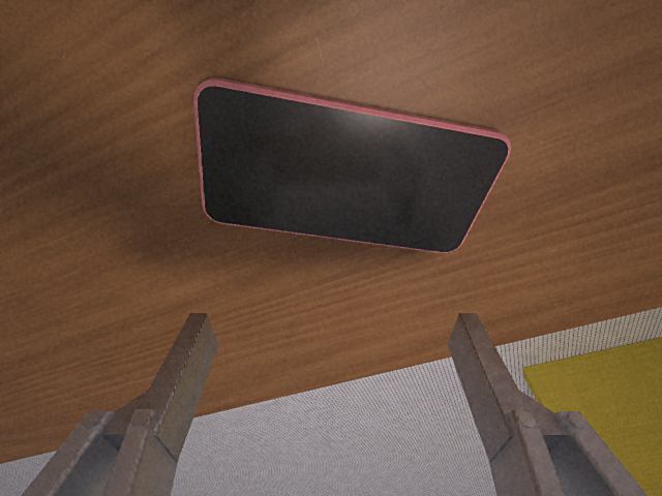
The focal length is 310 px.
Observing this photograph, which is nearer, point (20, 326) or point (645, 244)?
point (645, 244)

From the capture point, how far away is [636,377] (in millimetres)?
1195

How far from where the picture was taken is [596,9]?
0.388 ft

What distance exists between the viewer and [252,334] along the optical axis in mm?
230

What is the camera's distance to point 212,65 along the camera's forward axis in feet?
0.42

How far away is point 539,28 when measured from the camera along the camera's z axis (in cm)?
12.1

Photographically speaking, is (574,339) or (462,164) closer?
(462,164)

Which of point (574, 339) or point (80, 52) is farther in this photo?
point (574, 339)

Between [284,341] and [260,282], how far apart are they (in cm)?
6.3

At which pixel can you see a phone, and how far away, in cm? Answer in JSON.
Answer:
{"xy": [340, 167], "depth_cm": 14.5}

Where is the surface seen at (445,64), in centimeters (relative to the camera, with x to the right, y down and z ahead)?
(4.7, -7.6, 12.8)

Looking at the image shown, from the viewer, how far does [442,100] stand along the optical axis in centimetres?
13.6

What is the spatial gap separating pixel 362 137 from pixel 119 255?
6.19 inches

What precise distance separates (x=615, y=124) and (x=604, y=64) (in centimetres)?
3.0

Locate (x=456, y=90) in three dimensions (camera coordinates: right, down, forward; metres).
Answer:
(0.055, -0.068, 0.134)

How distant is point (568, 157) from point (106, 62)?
21.3cm

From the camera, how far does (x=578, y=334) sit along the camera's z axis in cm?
124.6

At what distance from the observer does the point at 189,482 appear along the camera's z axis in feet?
7.08
